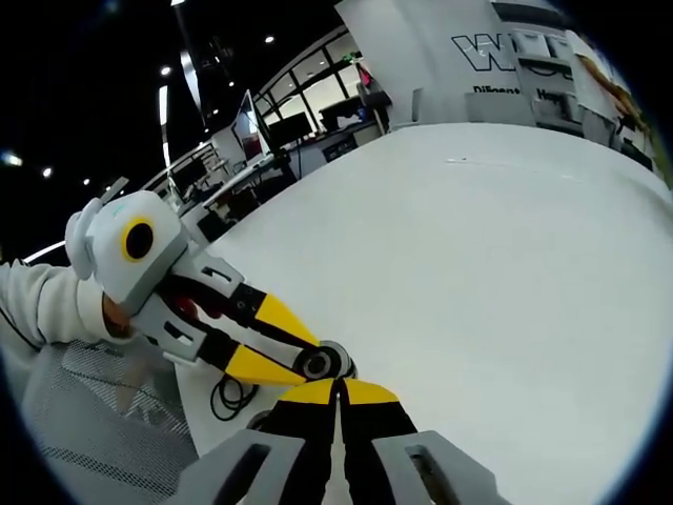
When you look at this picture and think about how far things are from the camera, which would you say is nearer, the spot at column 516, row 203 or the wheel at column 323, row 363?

the wheel at column 323, row 363

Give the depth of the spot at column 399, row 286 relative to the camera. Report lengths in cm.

18.3 cm

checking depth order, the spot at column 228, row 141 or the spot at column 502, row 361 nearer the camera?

the spot at column 502, row 361

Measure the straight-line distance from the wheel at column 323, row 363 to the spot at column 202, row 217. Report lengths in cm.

318.6 cm

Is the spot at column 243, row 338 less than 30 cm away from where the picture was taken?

yes

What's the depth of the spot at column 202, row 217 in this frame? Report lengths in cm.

259.4 cm

